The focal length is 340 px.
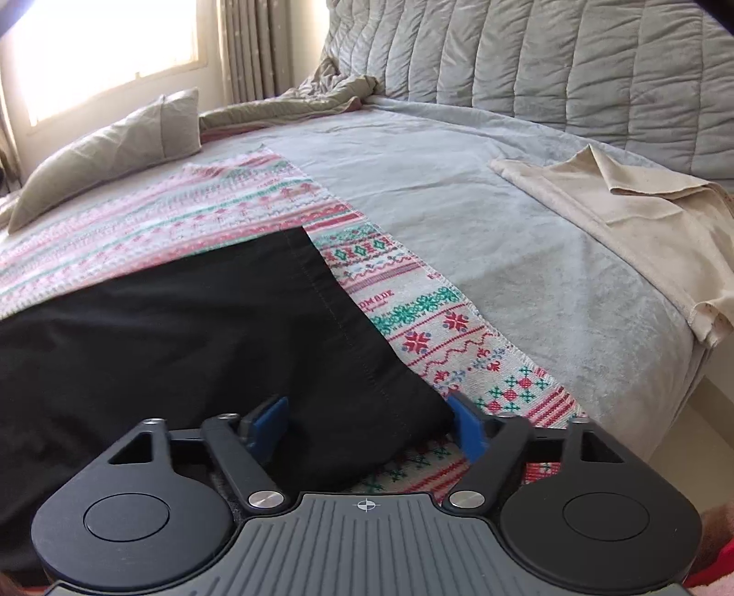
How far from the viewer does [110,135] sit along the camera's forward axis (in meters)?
0.64

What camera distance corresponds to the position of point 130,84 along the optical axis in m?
1.51

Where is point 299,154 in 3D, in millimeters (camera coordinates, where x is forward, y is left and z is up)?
(560, 125, 292)

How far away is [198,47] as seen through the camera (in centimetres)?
161.2

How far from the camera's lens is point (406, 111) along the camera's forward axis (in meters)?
0.87

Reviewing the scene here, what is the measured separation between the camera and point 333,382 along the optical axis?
0.483 feet

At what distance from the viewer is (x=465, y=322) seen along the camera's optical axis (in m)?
0.20

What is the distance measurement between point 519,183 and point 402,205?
0.576ft

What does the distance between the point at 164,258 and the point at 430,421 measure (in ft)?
0.93

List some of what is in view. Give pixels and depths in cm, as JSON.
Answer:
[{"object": "pants", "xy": [206, 321], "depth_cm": 18.0}, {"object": "blanket", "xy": [435, 321], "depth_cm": 20.4}, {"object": "grey sheet", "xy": [458, 193], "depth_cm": 38.1}, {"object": "beige cloth", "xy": [632, 220], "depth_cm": 29.4}]

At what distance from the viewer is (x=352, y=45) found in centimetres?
107.4

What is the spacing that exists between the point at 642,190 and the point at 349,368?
0.47m

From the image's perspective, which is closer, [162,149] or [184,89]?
[162,149]

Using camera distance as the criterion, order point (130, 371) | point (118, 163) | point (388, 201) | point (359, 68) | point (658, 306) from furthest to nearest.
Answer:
1. point (359, 68)
2. point (118, 163)
3. point (388, 201)
4. point (658, 306)
5. point (130, 371)

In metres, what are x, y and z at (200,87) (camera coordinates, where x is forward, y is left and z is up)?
(1.789, 1.177, 1.605)

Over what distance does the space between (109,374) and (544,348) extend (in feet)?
0.82

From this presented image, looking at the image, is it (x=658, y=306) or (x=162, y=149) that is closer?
(x=658, y=306)

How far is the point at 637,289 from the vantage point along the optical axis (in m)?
0.22
